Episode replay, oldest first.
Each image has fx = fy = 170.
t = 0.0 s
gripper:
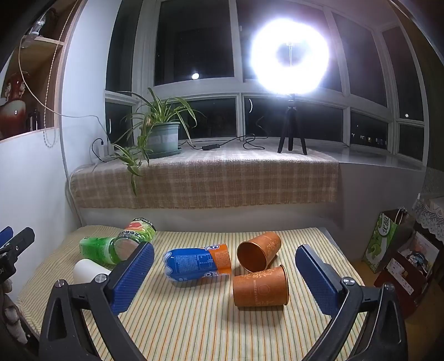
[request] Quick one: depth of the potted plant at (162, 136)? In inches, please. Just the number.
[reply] 20.9
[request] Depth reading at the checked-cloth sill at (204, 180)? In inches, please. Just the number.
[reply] 17.6
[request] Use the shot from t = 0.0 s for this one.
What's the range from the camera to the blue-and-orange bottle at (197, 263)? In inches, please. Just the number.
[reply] 11.3
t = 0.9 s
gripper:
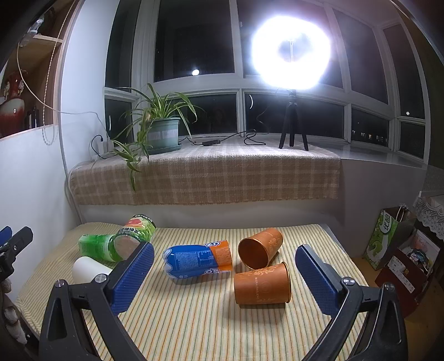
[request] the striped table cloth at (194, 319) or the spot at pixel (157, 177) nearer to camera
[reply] striped table cloth at (194, 319)
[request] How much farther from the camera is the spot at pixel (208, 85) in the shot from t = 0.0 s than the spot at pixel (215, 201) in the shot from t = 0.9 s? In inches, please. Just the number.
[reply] 20.5
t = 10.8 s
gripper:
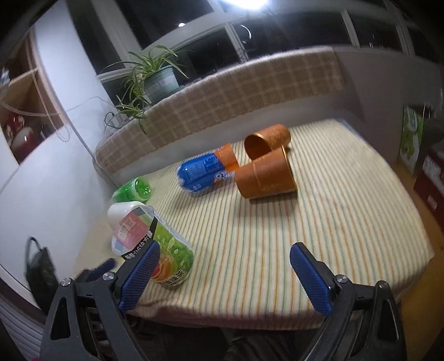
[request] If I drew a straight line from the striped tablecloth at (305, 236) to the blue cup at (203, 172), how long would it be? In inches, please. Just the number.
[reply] 8.4
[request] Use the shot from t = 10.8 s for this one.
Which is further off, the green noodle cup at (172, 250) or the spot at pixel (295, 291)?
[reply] green noodle cup at (172, 250)
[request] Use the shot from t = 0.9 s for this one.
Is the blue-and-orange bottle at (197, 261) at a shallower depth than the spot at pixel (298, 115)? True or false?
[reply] true
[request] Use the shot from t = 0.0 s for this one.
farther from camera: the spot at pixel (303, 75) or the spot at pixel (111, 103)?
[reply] spot at pixel (111, 103)
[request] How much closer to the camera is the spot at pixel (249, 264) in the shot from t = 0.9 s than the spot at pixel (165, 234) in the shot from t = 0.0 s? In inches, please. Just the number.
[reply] 5.3
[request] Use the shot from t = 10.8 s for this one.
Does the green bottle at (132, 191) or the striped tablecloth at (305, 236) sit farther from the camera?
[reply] green bottle
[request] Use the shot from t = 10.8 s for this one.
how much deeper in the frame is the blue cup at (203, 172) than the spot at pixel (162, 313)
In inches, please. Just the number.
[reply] 4.6
